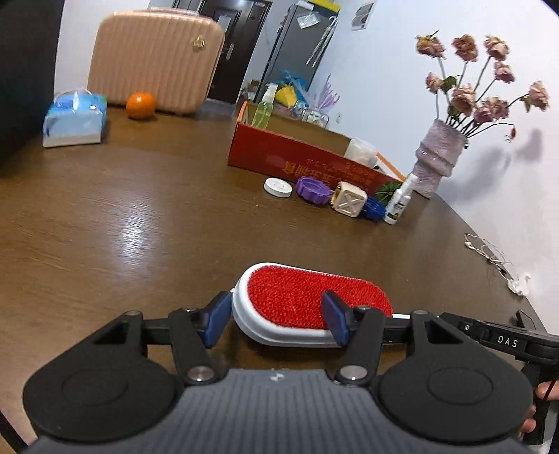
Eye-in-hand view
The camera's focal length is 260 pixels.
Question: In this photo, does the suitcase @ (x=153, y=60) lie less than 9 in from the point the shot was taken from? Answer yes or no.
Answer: No

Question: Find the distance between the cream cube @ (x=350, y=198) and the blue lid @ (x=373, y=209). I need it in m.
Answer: 0.066 m

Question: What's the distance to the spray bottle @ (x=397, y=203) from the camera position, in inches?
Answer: 16.0 in

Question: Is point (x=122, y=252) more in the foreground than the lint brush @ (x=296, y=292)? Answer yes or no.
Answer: No

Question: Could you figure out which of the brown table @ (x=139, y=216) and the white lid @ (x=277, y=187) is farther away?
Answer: The white lid

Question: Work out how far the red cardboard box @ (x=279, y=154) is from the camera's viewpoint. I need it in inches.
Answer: 15.2 in

